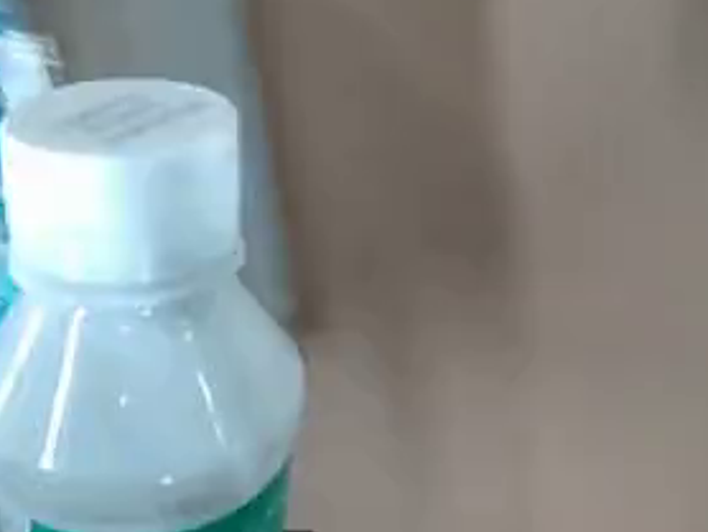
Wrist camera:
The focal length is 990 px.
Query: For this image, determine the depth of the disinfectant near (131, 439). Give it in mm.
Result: 112mm
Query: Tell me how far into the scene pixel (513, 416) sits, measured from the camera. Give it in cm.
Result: 33.5cm
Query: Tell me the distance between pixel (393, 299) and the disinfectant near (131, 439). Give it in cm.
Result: 21.8cm
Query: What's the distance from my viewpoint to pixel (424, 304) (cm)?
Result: 32.4cm
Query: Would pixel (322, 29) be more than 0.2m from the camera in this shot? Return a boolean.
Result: True
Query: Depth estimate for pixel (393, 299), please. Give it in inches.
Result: 12.8in
